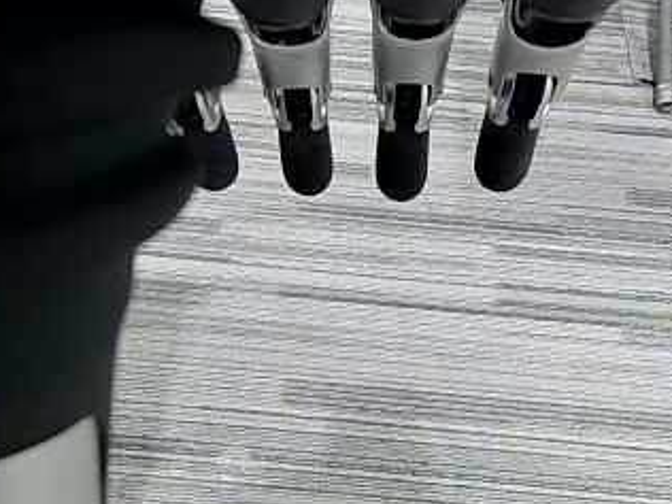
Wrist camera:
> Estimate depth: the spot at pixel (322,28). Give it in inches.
5.5 in
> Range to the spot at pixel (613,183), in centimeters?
84.5 cm
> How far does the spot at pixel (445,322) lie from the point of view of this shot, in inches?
27.8 in
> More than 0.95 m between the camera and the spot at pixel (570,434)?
no
